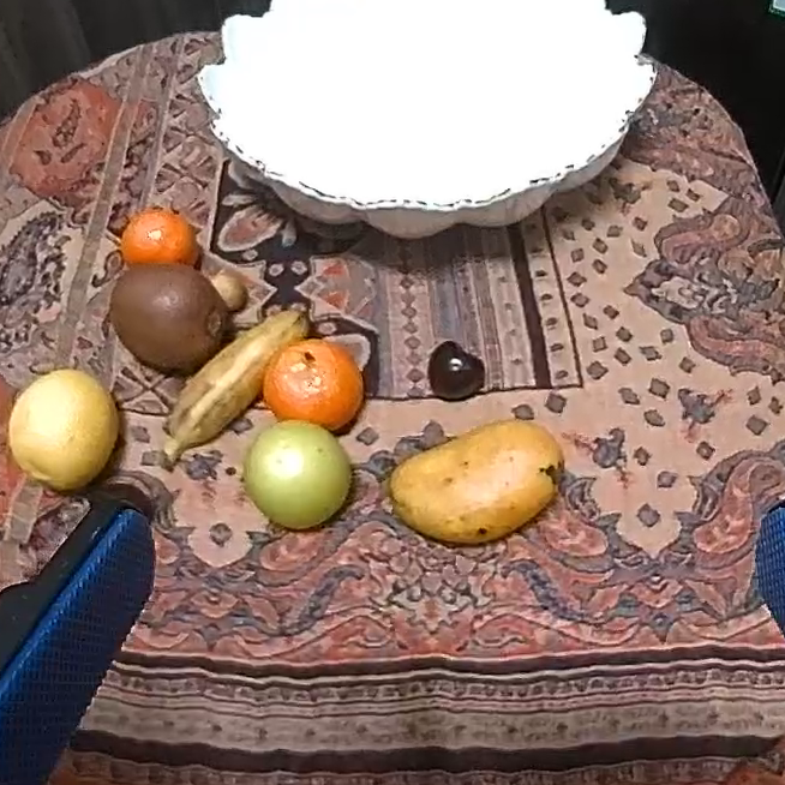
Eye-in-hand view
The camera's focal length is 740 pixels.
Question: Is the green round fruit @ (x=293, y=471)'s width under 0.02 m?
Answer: no

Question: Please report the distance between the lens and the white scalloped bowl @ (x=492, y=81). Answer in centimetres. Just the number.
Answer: 51.4

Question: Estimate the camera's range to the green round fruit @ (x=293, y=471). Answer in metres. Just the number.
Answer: 0.305

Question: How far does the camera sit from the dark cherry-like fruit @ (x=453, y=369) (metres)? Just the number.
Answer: 0.359

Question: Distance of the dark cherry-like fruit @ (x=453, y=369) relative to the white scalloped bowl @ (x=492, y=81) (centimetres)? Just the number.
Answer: 24.4

